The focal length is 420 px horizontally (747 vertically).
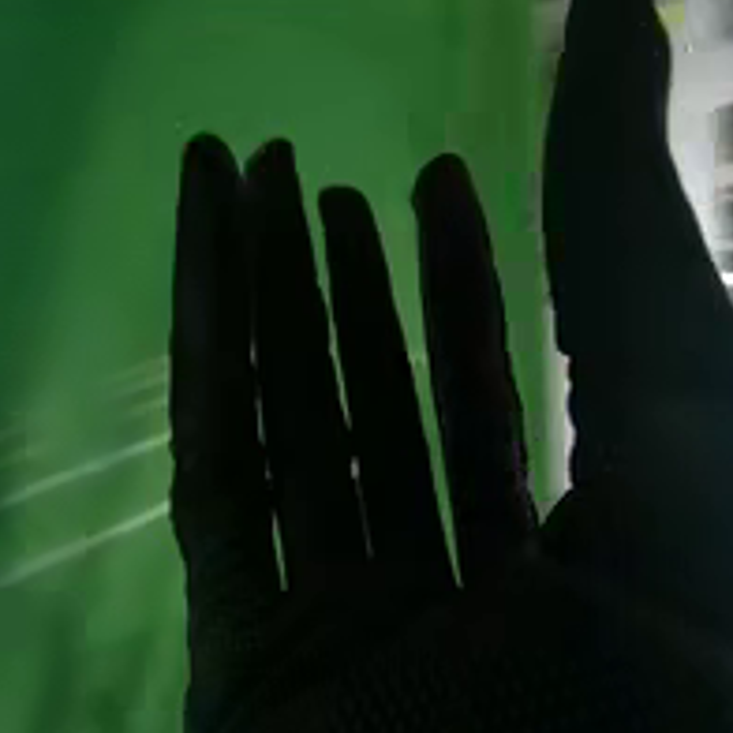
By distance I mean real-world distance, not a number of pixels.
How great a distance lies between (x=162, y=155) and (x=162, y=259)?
54 millimetres

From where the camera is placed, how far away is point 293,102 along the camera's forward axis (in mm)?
416

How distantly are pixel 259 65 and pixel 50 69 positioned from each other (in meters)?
0.17

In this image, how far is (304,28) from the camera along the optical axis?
413 mm

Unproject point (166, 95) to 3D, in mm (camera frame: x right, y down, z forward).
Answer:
(-180, -138, 387)

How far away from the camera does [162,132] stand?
391 millimetres

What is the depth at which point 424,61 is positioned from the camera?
46.5cm

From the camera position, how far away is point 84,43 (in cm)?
36.4

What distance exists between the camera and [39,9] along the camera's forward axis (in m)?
0.35

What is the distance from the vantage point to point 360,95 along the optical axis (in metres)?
0.44

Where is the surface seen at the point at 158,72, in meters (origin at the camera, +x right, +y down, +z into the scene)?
(-0.185, -0.148, 0.383)

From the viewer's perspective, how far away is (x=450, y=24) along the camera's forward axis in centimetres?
47.3

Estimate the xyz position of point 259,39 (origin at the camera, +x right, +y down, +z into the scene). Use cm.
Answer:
(-10.1, -17.5, 40.1)

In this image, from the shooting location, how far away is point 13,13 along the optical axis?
1.132ft
